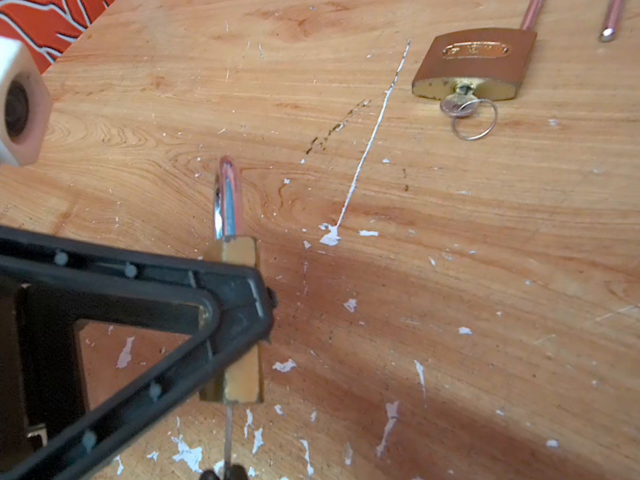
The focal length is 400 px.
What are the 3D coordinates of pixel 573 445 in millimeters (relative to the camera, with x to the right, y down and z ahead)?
(86, 69, 165)

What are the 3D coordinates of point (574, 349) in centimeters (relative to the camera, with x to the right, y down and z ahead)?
(9.5, 4.1, 18.4)

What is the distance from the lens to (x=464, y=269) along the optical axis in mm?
213

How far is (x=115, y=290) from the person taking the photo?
0.274 feet

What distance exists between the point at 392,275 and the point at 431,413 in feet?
0.215

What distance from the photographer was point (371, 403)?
0.183 m

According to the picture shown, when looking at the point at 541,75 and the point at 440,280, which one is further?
the point at 541,75

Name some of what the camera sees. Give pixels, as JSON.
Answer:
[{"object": "thin key", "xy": [227, 439]}]

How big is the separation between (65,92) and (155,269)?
1.724ft

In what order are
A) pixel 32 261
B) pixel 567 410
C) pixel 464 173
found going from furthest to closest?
pixel 464 173 → pixel 567 410 → pixel 32 261

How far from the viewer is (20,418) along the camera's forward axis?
72mm

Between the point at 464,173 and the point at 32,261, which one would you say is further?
the point at 464,173

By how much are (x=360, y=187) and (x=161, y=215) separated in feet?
0.483

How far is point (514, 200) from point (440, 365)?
92 mm

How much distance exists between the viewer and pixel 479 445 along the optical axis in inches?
6.64

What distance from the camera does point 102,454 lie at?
69 millimetres

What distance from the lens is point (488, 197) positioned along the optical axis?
23.6cm

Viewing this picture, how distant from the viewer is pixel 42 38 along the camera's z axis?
57.7 cm
